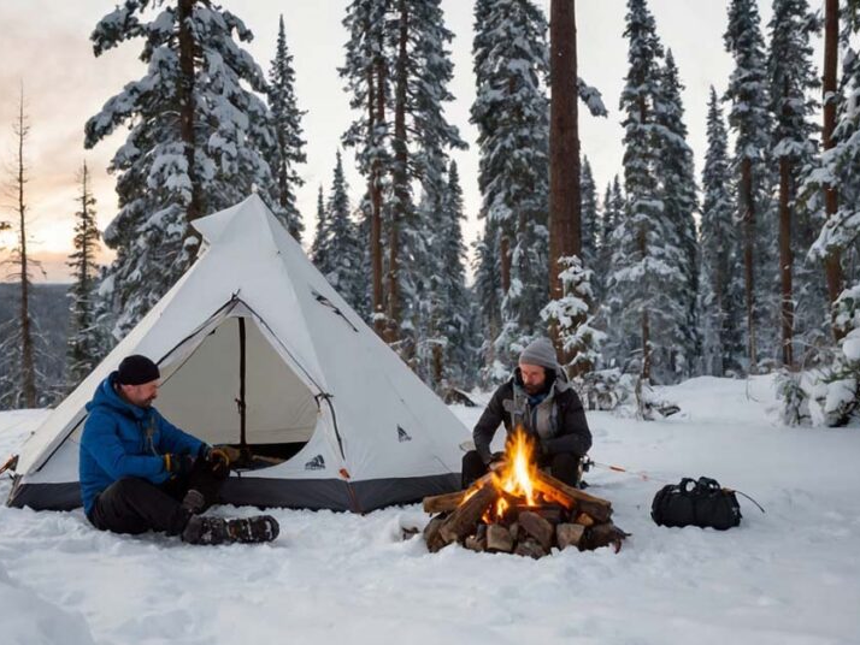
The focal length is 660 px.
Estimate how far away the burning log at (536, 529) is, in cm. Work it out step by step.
Edge pixels: (521, 512), (550, 551)
Actual size ≈ 31.1 cm
Size in the image = √((550 − 521)² + (551 − 512)²) = 49 px
Depth = focal length × actual size ÷ size in the image = 660 × 31.1 ÷ 49 = 418.9 cm
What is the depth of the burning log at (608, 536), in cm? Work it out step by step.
Edge pixels: (584, 534), (626, 538)
Actual size ≈ 26.8 cm
Size in the image = √((626 − 584)² + (538 − 534)²) = 42 px
Depth = focal length × actual size ÷ size in the image = 660 × 26.8 ÷ 42 = 421.1 cm
